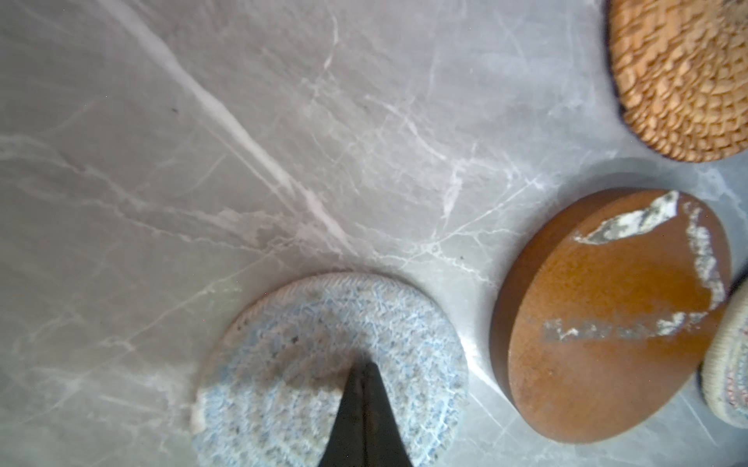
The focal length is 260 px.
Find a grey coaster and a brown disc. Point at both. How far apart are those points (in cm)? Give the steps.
Grey coaster: pixel (276, 370), depth ≈ 9.2 cm
Brown disc: pixel (611, 302), depth ≈ 10.5 cm
Gap across the image ≈ 13.1 cm
Depth gap = 10.5 - 9.2 = 1.3 cm
Straight-line distance = √(gap across the image² + depth gap²) = √(13.1² + 1.3²) = 13.2 cm
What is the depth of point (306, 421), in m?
0.10
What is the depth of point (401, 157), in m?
0.09
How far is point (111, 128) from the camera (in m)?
0.07
